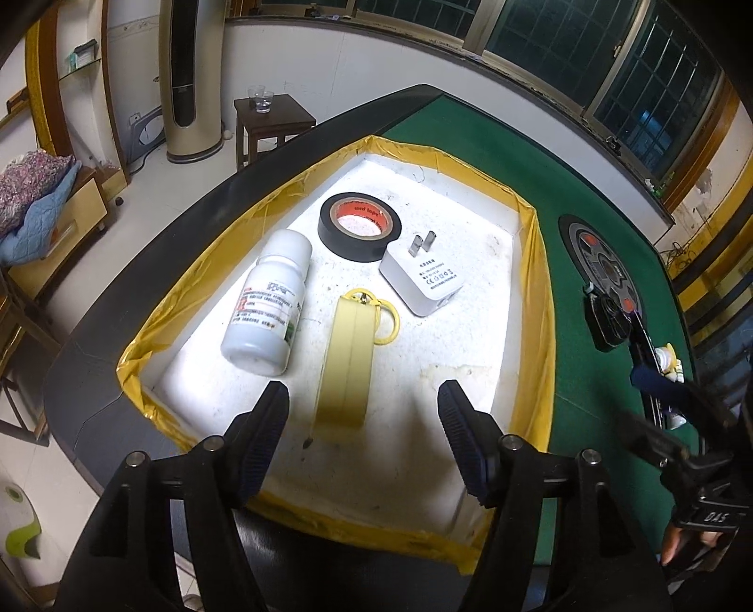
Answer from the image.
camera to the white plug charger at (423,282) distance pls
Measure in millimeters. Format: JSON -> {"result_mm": 171}
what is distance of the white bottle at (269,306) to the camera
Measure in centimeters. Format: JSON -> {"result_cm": 13.1}
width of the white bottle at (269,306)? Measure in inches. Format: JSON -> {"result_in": 1.3}
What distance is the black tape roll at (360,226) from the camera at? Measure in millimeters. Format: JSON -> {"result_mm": 217}
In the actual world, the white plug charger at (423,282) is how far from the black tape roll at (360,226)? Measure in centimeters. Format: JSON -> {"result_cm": 7.6}
